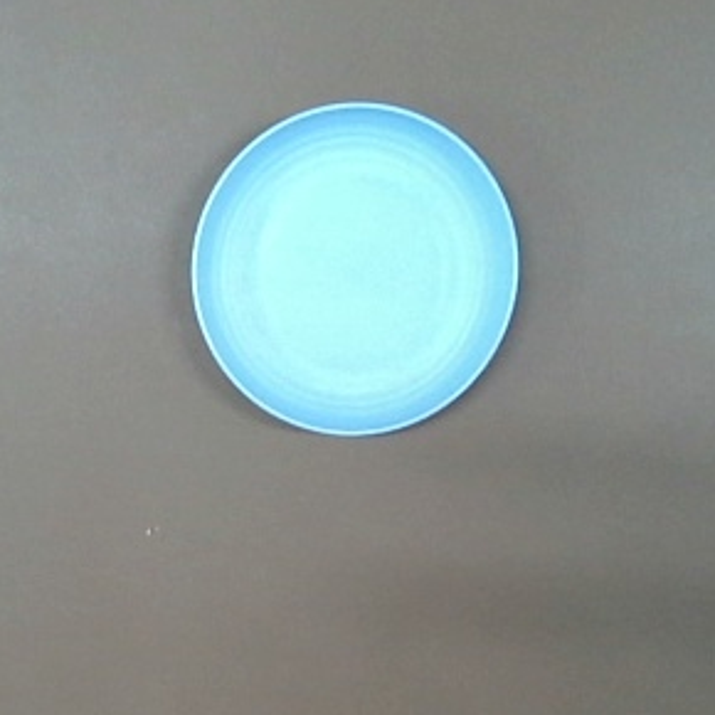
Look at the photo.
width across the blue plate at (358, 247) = 0.198 m
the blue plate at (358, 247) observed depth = 0.597 m
